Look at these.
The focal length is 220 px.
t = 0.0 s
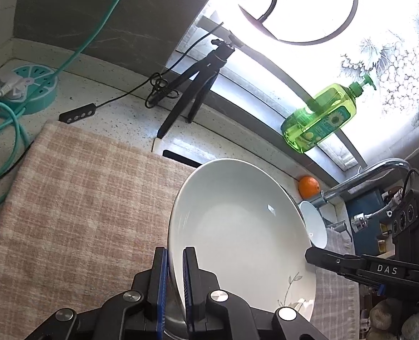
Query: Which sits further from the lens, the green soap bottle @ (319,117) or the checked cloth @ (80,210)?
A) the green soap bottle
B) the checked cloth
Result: A
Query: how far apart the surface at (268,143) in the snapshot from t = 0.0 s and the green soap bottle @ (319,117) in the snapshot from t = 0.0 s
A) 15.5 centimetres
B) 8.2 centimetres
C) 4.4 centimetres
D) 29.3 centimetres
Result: A
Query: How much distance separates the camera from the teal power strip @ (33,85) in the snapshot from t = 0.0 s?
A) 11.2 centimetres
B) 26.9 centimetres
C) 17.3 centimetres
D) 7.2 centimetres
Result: B
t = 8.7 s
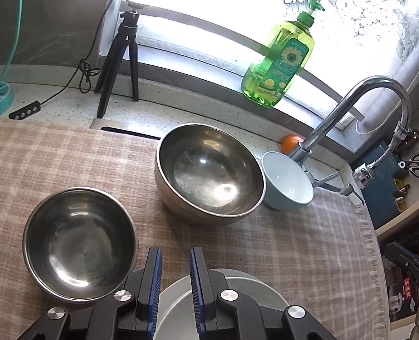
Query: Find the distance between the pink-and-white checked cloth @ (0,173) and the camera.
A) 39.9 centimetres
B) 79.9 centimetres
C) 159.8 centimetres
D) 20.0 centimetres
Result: D
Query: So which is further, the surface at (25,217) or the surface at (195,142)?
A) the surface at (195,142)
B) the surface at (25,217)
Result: A
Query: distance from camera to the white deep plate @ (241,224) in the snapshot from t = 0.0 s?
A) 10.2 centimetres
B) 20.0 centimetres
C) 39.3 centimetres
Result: B
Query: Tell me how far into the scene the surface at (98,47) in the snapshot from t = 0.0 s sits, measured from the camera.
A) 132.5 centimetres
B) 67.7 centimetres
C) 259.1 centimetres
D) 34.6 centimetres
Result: D
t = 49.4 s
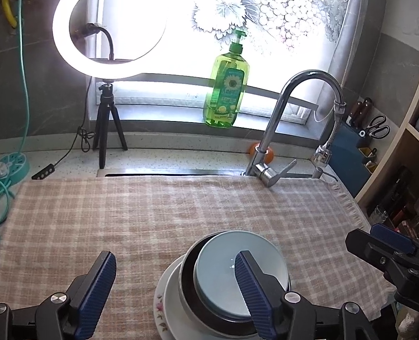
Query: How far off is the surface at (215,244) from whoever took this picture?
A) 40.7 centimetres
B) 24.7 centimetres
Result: B
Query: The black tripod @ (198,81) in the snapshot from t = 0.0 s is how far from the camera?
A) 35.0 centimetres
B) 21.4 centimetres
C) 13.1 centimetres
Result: A
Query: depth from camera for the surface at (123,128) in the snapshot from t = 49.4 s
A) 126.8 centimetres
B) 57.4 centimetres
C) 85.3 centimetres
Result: B
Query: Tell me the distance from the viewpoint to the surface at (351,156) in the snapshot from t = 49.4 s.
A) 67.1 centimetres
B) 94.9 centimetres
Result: A
